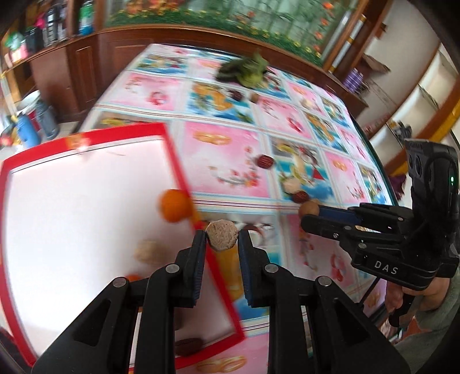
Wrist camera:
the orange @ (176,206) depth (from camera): 6 inches
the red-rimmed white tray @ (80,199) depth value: 6 inches
